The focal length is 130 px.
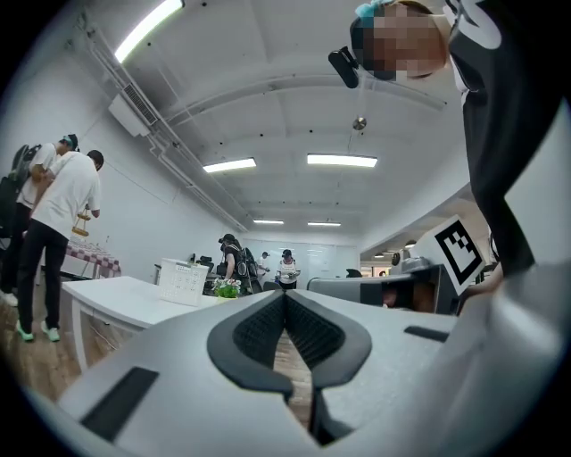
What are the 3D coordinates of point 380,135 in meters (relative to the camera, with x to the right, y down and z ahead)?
(1.947, -1.878, 2.135)

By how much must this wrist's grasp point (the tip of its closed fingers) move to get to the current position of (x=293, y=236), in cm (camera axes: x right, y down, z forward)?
(32.8, 39.2, 573.0)

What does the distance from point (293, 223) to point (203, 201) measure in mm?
3757

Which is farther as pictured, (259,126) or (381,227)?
(381,227)

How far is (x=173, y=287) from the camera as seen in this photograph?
53.4 centimetres

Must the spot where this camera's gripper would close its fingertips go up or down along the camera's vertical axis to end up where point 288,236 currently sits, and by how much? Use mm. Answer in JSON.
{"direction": "down", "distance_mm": 394}

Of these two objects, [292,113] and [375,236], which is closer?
[292,113]

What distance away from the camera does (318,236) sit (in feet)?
18.70

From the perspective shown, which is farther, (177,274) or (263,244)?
(263,244)

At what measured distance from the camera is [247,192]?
15.648ft

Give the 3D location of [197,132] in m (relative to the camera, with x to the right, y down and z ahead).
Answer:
(-2.015, -2.127, 2.372)

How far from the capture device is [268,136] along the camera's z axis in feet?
8.39

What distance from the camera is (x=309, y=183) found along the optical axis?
4.01 meters

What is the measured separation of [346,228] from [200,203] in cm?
577.4

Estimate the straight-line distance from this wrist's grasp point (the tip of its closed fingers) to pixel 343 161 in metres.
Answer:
2.38

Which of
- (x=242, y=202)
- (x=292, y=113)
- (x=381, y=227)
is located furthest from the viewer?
(x=242, y=202)

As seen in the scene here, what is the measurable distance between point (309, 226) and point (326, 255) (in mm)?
1495

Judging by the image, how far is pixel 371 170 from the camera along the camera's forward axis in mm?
3115

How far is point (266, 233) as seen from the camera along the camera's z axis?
6.04 metres

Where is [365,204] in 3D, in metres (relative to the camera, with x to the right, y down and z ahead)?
(3.041, -0.812, 4.723)

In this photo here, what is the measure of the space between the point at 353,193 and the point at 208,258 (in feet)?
16.52

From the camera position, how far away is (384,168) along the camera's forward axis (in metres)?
2.93

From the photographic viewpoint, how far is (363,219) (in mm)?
5285

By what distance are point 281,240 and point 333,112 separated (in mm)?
4862

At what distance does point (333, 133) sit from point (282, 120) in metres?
1.05

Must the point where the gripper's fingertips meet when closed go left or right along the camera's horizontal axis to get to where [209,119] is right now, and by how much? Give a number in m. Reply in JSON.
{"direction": "left", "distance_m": 1.578}

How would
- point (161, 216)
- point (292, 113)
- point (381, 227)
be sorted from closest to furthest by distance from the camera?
1. point (292, 113)
2. point (161, 216)
3. point (381, 227)
